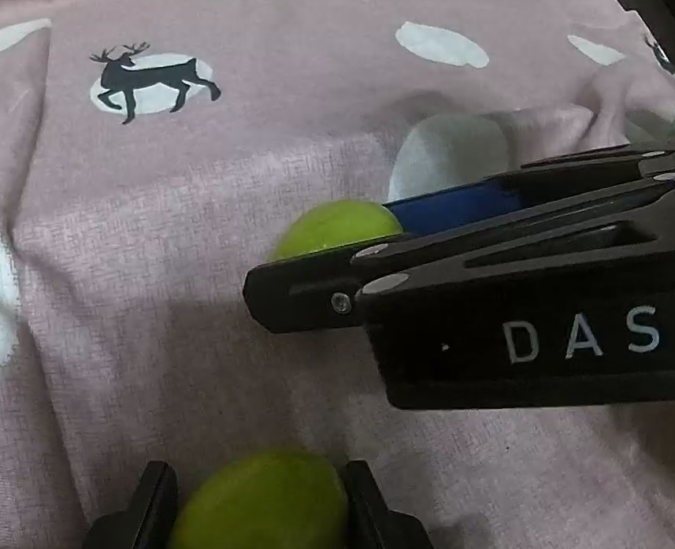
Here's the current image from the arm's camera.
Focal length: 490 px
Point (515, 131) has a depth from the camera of 8.0 in.
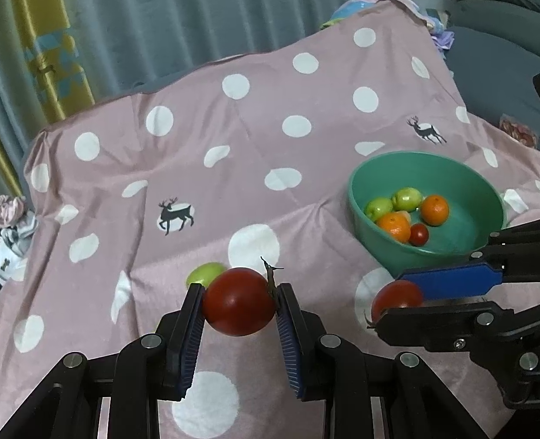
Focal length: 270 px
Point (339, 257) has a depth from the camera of 11.5 in.
